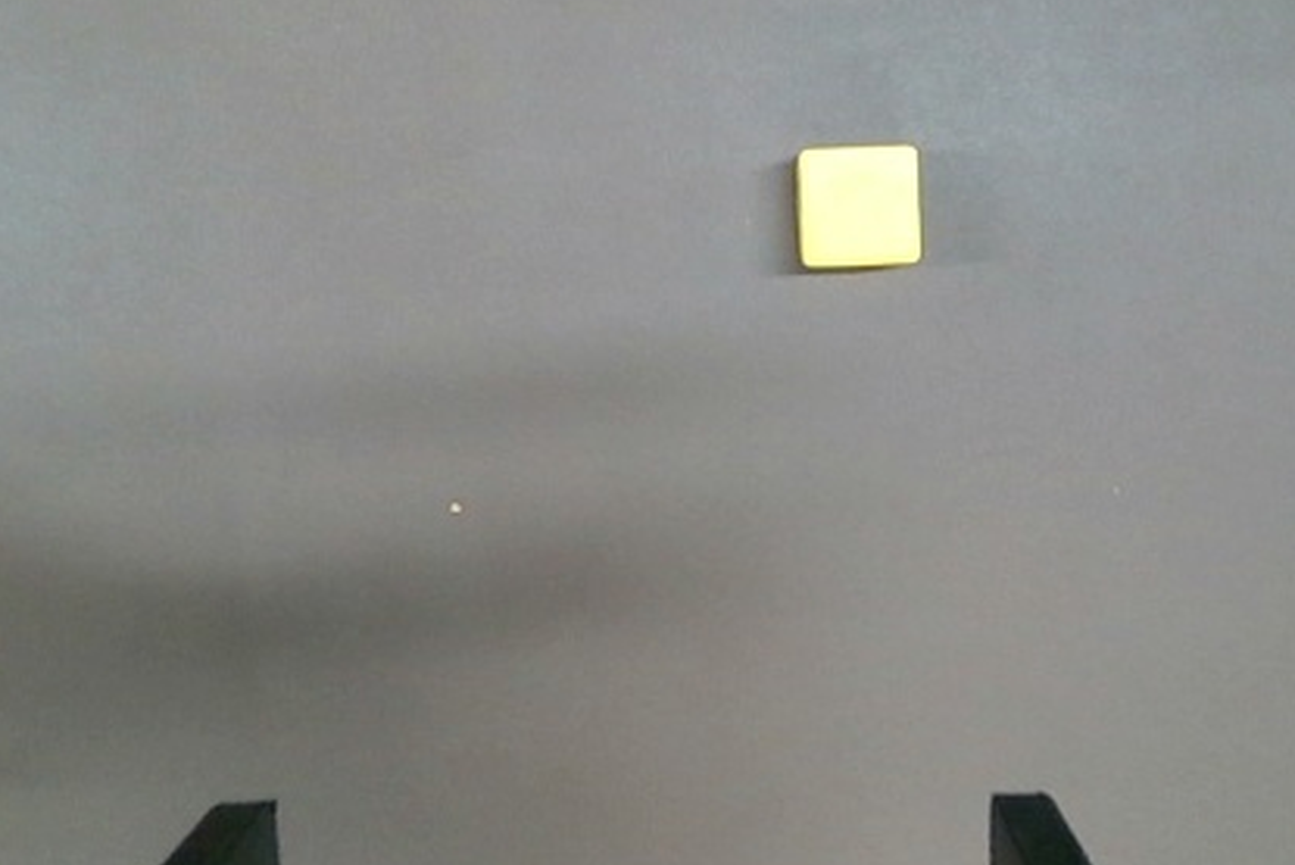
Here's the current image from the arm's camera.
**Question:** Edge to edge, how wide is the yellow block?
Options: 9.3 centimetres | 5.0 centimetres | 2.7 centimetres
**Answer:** 5.0 centimetres

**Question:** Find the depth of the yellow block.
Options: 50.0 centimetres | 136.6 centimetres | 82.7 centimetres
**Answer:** 50.0 centimetres

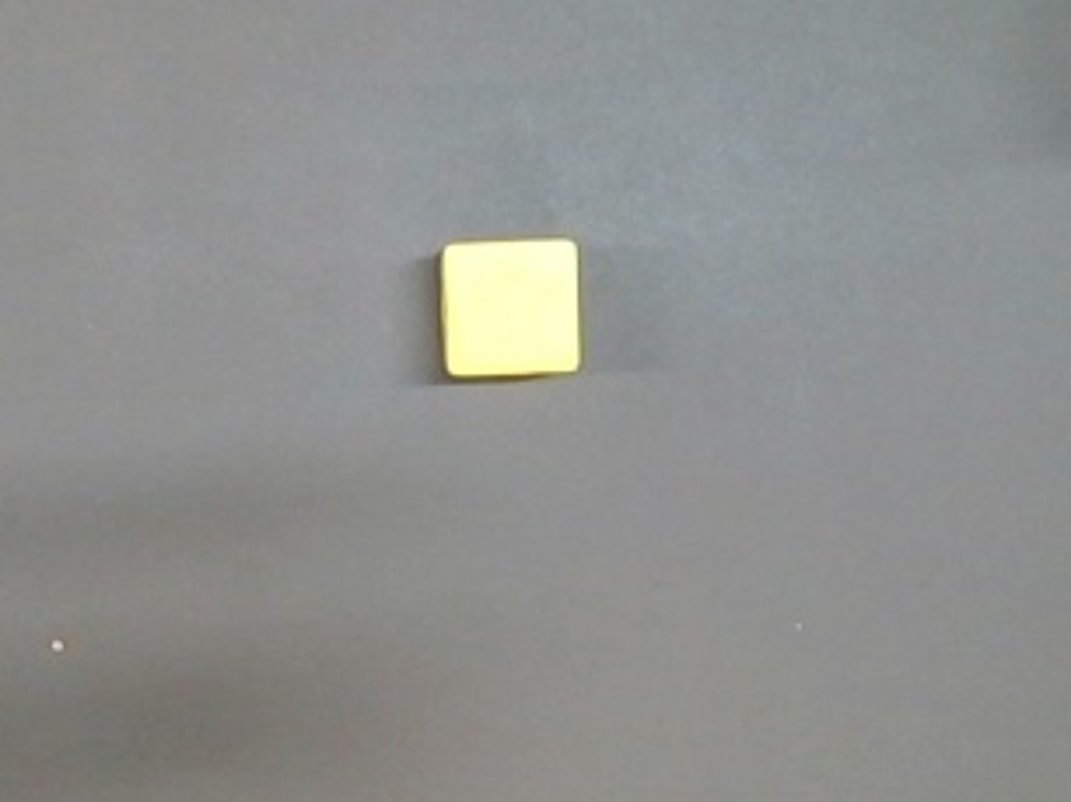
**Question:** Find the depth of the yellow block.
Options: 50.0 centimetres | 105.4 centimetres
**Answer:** 50.0 centimetres

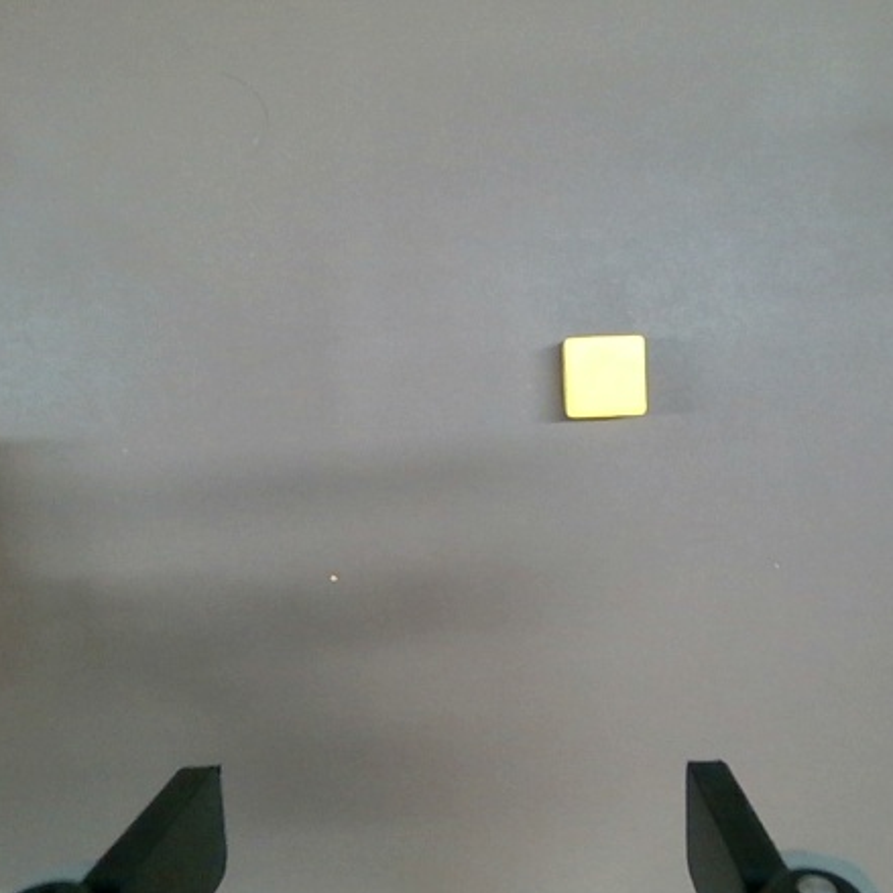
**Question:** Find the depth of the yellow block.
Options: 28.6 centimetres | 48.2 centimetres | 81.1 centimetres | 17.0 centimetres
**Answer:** 48.2 centimetres

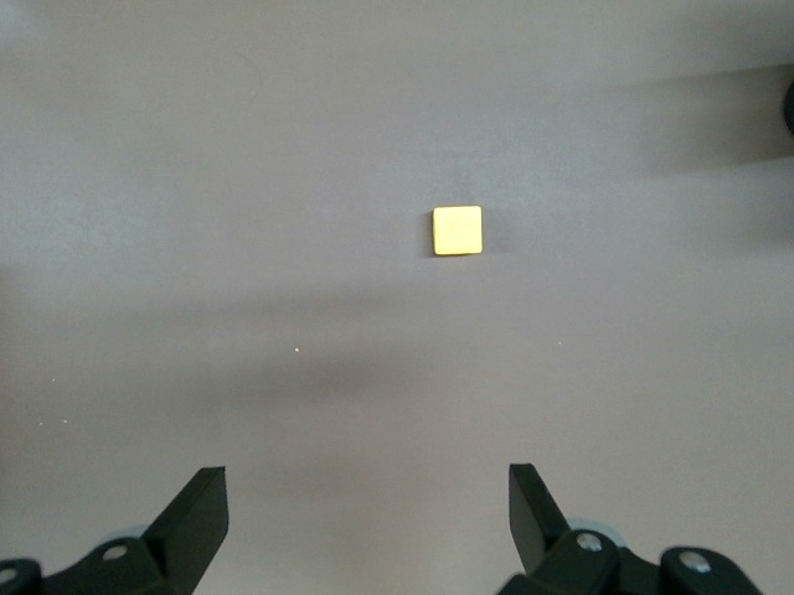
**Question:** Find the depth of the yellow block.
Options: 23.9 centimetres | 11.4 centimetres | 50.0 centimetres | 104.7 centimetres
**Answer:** 50.0 centimetres

